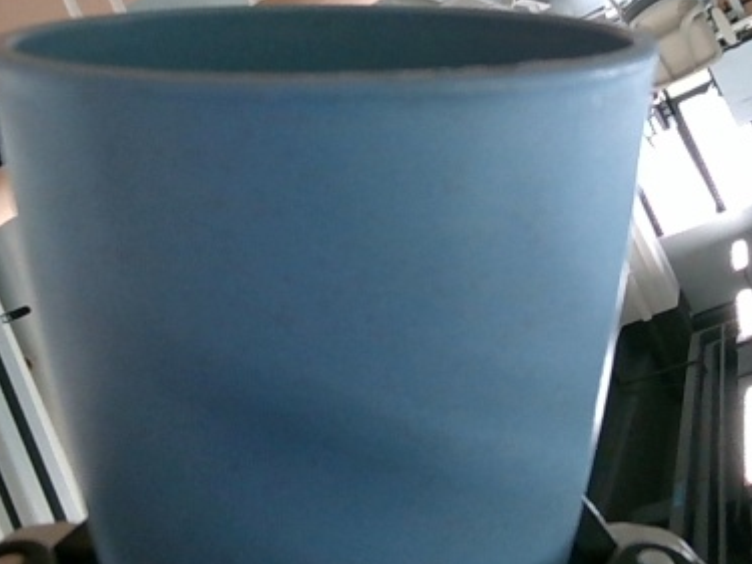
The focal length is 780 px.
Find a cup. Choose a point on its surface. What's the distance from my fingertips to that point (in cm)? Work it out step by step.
Where the fingertips would meet: at (360, 463), depth: about 16.4 cm
Cup: at (325, 342), depth: about 6.9 cm
Forward = object depth - fingertip depth = 6.9 - 16.4 = -9.5 cm
Right of the fingertips: about 0.3 cm
Down from the fingertips: about -4.7 cm
Distance = sqrt(forward^2 + right^2 + down^2) = sqrt((-9.5)^2 + 0.3^2 + (-4.7)^2) = 10.6 cm
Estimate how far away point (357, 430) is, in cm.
7.3
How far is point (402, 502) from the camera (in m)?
0.078
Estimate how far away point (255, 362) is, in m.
0.070
